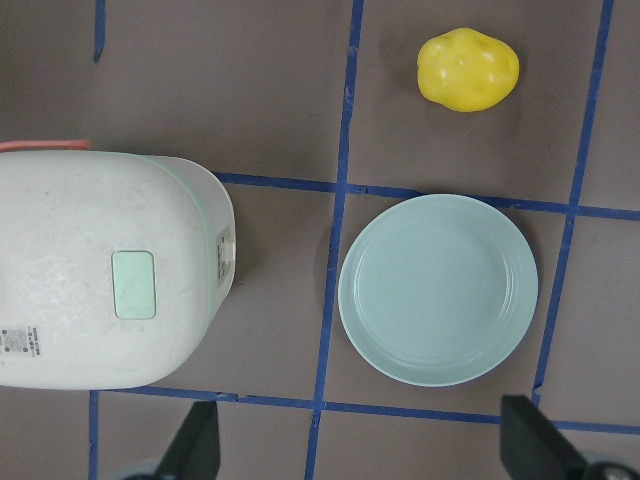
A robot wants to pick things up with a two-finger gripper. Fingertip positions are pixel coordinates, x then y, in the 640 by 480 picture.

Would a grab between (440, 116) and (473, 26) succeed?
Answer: Yes

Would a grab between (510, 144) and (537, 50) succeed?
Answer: No

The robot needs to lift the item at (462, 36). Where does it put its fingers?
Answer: [[444, 120], [480, 26]]

